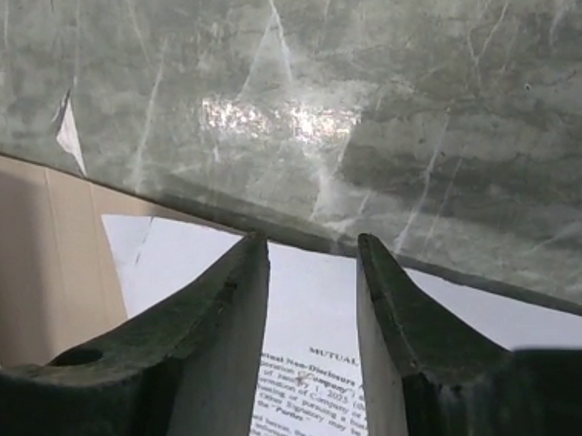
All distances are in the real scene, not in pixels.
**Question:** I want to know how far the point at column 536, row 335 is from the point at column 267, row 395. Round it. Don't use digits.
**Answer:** four inches

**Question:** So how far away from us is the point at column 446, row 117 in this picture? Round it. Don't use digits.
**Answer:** six inches

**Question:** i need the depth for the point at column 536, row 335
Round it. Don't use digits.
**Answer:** six inches

